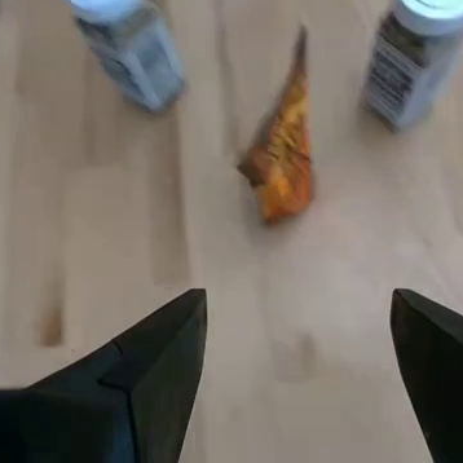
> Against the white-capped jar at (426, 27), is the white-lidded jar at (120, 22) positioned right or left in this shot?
left
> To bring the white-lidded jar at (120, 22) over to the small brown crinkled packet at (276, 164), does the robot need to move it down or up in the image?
down
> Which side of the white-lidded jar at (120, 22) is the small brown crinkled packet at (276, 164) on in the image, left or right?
right
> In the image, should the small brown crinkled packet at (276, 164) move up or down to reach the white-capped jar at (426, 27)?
up
